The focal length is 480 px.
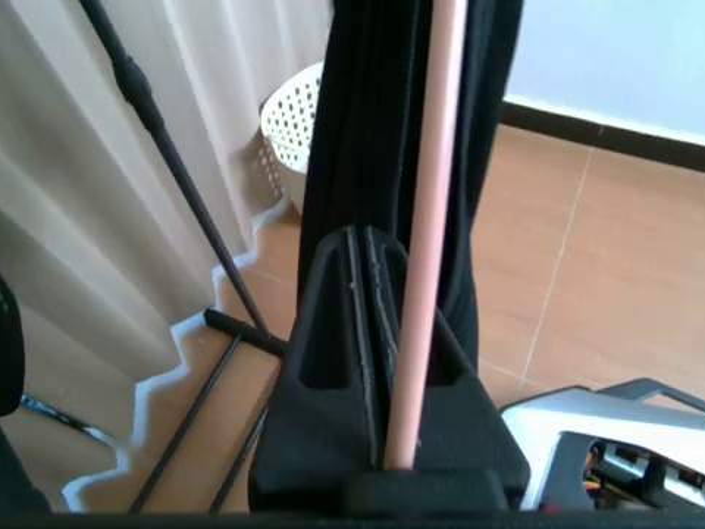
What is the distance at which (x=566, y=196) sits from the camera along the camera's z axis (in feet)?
4.524

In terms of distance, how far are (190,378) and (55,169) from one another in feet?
2.165

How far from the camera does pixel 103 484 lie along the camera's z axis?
1026 millimetres

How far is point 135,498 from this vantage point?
1.029 m

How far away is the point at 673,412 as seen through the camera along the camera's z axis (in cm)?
82.1

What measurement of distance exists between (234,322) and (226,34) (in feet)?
2.230

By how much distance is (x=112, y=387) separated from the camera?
3.127ft

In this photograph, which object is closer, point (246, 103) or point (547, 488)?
point (547, 488)

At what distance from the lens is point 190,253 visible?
41.76 inches

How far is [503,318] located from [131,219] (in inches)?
34.44

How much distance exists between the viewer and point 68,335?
2.669ft

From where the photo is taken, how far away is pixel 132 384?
1.020 meters

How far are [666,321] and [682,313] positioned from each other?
44mm

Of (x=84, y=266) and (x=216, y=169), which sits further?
(x=216, y=169)

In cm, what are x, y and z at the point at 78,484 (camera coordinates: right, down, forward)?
(-57.3, 46.0, 95.7)

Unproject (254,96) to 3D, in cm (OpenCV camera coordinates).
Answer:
(-21.9, -37.8, 105.3)

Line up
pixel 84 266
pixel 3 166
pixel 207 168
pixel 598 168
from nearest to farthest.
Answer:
pixel 3 166 < pixel 84 266 < pixel 207 168 < pixel 598 168

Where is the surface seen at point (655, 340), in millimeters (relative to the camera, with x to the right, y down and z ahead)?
(699, 174, 1136)

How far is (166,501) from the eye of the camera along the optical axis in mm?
1025

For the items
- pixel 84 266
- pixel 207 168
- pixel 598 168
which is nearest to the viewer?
pixel 84 266

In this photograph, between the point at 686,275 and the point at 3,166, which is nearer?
the point at 3,166

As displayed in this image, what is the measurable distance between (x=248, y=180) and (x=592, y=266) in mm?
900

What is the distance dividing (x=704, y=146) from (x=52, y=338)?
160.6cm
